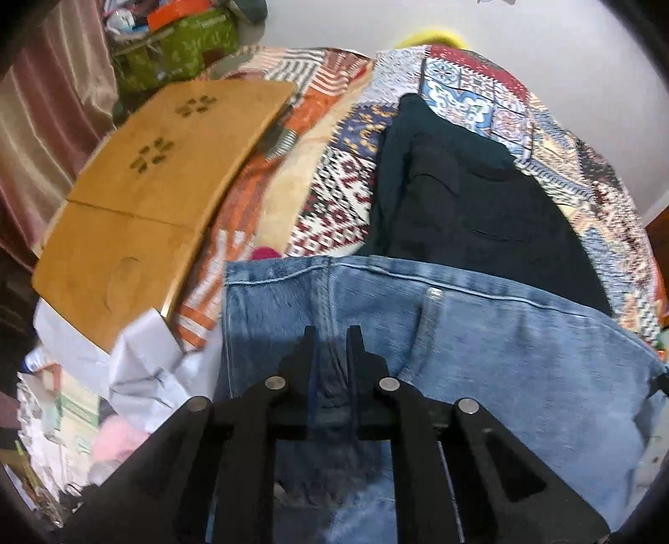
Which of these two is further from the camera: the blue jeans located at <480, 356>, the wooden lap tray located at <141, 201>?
wooden lap tray

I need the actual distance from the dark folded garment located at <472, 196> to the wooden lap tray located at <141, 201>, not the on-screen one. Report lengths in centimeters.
37.3

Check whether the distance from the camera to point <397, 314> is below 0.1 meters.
No.

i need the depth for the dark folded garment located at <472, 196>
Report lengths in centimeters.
20.8

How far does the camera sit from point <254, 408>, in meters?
0.063

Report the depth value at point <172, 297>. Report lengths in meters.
0.213

